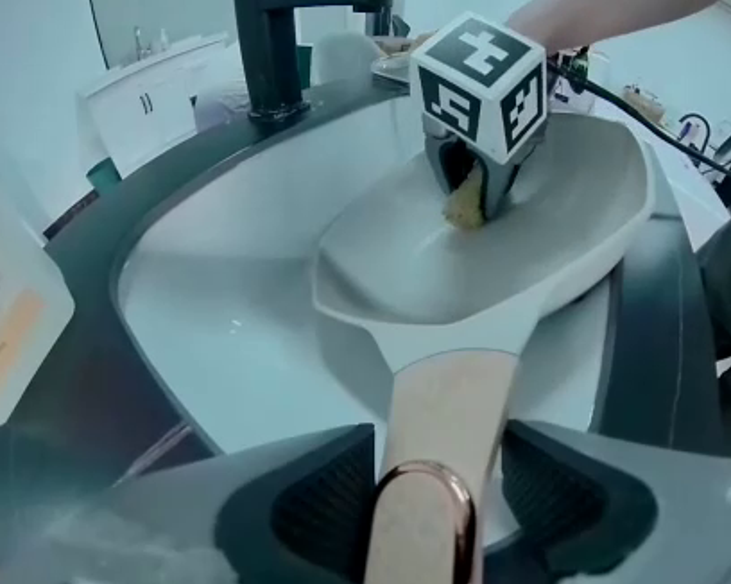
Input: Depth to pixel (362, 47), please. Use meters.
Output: The camera is 0.883 m from pixel (362, 47).
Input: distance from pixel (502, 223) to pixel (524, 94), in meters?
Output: Around 0.141 m.
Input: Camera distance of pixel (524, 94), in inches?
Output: It's about 5.0 in away.
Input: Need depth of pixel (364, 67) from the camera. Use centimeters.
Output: The depth is 91.7 cm.
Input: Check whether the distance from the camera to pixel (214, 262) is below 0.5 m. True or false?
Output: true
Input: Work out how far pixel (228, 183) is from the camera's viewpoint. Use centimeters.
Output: 20.8 cm.
